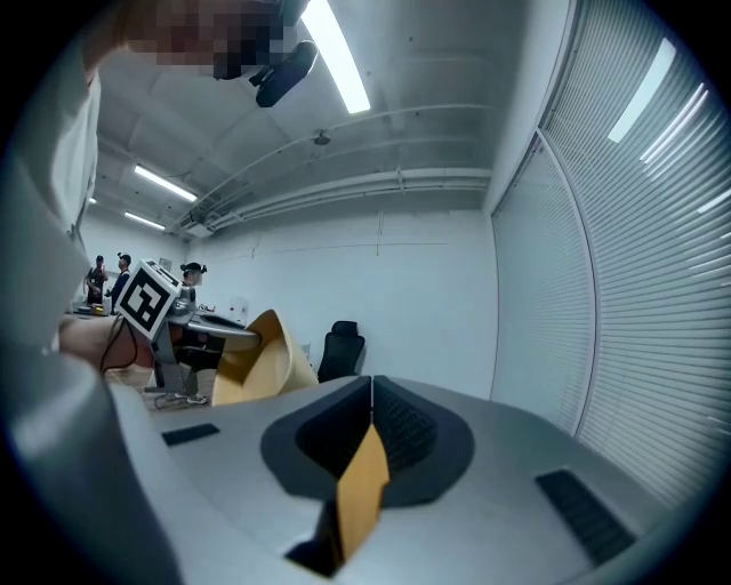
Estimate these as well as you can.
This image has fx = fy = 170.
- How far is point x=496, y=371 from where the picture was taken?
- About 1.36 meters.
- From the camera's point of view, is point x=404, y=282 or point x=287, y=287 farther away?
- Point x=287, y=287 sits farther back.
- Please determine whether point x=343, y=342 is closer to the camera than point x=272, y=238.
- Yes
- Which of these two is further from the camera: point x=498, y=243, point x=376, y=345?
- Point x=376, y=345 is further.
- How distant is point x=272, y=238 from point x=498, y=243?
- Roughly 3.48 meters.
